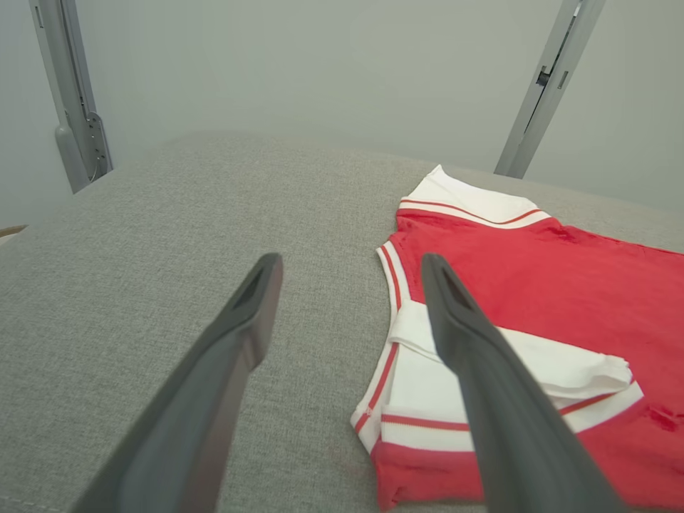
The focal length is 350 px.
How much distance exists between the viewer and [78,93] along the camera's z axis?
0.738 metres

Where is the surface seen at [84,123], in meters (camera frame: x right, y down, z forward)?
(-0.602, -0.311, 0.779)

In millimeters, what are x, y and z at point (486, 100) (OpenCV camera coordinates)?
(310, -335, 730)

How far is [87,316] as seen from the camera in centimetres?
21.7

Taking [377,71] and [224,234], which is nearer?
[224,234]

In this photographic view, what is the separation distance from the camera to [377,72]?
715 mm

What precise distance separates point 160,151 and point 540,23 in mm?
723

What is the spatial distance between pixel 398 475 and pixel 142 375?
0.486 ft

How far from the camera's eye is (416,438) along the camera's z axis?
0.172 metres

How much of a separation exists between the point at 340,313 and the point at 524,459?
0.189m

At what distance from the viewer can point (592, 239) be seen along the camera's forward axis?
0.349 m

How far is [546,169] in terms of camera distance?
80.7cm

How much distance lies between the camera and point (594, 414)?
0.196 metres

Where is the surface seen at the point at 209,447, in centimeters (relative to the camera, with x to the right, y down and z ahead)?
(-2.4, 3.4, 6.2)

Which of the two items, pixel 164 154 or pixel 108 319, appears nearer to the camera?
pixel 108 319

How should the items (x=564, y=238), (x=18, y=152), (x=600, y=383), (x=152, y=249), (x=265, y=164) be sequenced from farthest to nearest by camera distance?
(x=18, y=152)
(x=265, y=164)
(x=564, y=238)
(x=152, y=249)
(x=600, y=383)

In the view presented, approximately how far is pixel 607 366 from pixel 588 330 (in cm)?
6.0

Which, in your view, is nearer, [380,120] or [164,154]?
[164,154]

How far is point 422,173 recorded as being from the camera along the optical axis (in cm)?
45.3

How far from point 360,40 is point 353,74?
2.56 inches

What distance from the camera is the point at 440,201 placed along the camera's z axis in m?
0.343

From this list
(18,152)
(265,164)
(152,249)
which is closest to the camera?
(152,249)

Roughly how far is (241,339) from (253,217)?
0.816 feet
